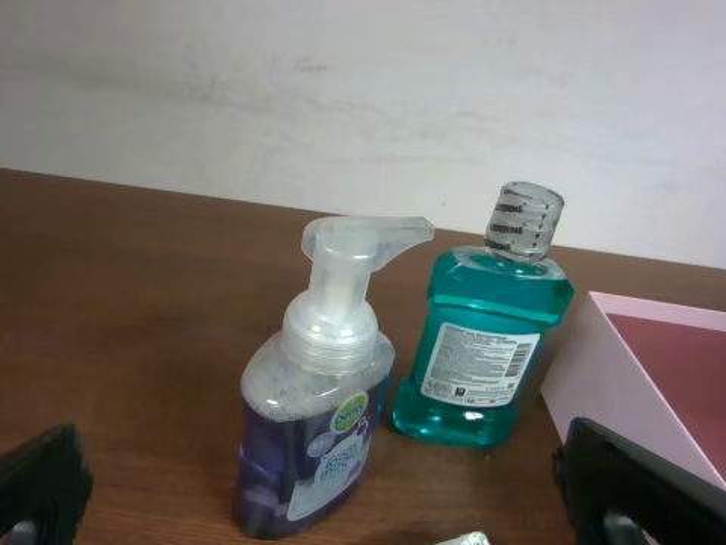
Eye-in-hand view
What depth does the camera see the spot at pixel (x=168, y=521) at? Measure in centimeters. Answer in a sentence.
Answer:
The distance between the lens and the spot at pixel (x=168, y=521) is 24.6 centimeters.
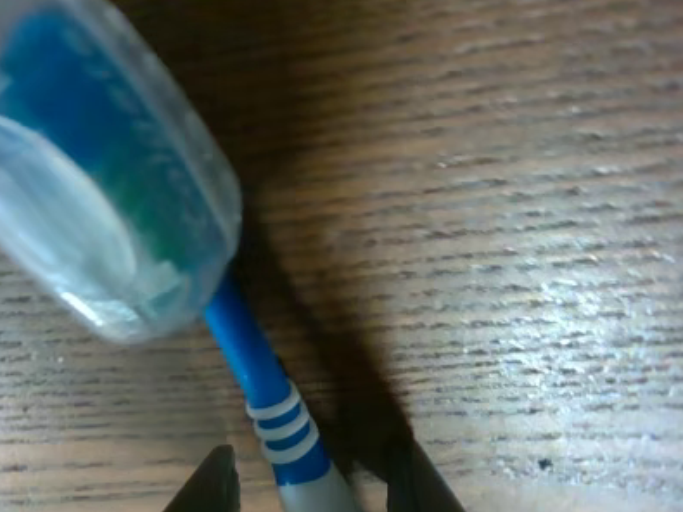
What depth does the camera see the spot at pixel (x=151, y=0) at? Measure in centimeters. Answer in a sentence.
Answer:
The distance between the lens and the spot at pixel (x=151, y=0) is 6.1 centimeters.
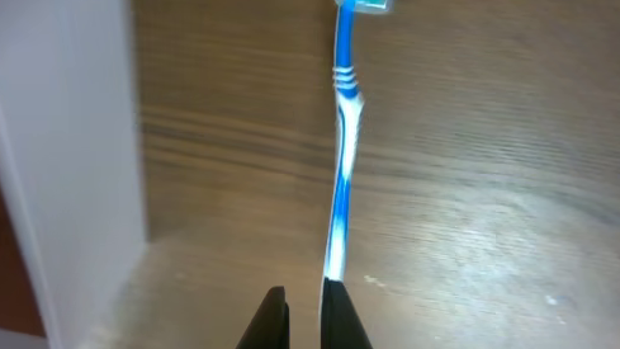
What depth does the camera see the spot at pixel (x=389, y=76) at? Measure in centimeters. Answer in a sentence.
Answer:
The distance between the lens and the spot at pixel (x=389, y=76) is 19.6 centimeters.
